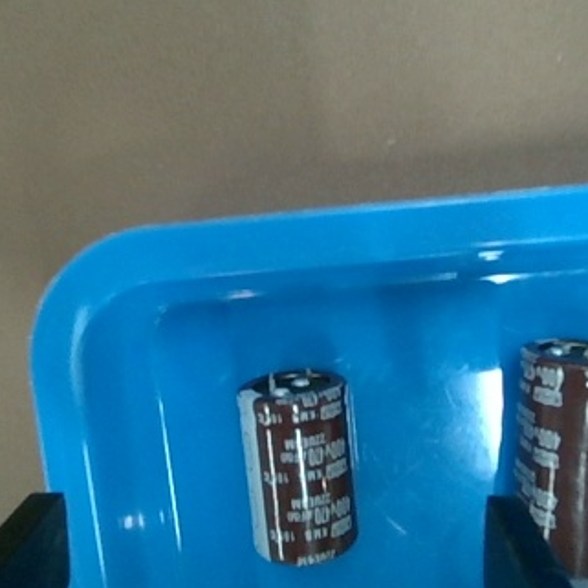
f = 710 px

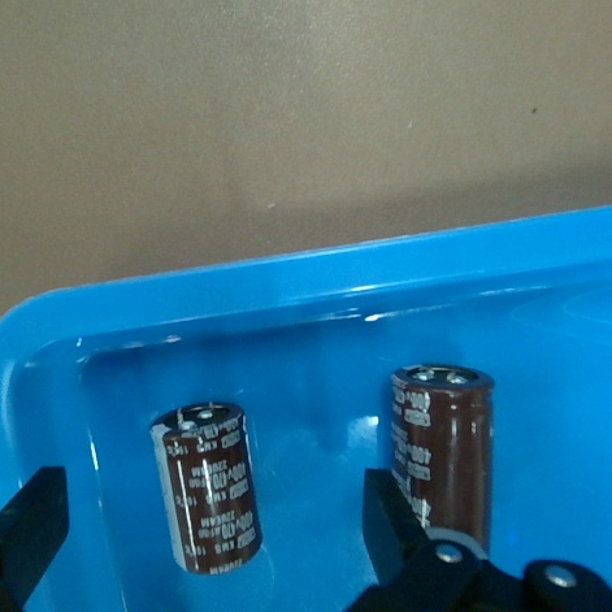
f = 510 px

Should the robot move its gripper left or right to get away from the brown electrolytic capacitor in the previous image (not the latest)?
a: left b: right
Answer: a
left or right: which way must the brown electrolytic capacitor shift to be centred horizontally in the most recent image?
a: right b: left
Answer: a
